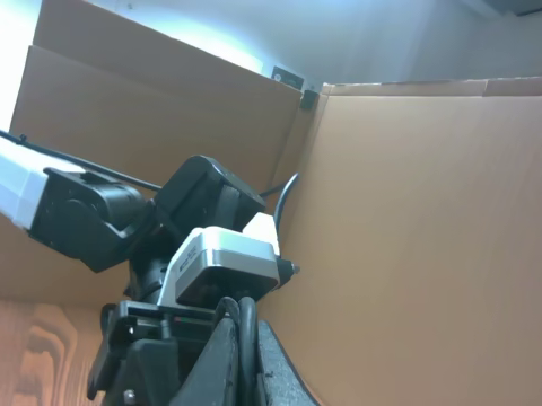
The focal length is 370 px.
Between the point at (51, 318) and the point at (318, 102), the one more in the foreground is the point at (51, 318).
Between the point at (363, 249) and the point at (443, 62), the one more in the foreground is the point at (363, 249).
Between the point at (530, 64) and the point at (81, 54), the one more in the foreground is the point at (81, 54).
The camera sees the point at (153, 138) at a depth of nine hundred fifty-one millimetres.
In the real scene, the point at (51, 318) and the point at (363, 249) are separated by seven hundred sixty millimetres, point to point.
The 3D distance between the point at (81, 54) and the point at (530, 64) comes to two thousand two hundred eighty-three millimetres.
